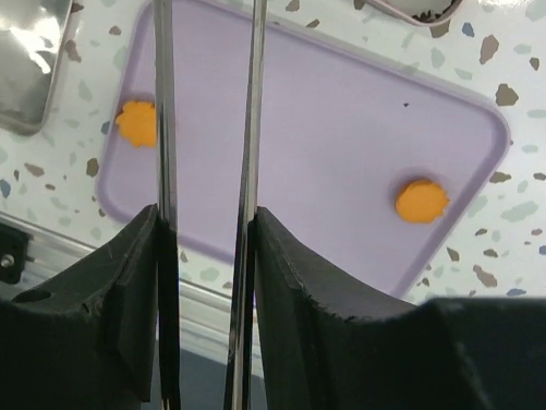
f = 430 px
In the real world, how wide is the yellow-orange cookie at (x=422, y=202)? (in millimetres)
About 40 mm.
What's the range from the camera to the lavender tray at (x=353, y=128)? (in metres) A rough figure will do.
Depth: 0.35 m.
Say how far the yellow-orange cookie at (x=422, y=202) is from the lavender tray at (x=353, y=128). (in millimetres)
My estimate is 83 mm.
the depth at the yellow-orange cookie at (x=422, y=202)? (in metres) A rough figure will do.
Roughly 0.35 m.
